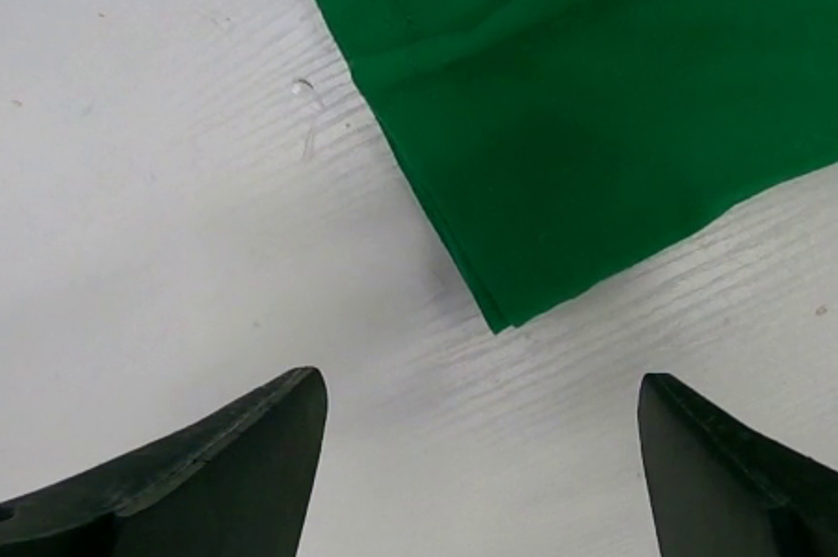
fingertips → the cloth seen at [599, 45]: 9 cm.
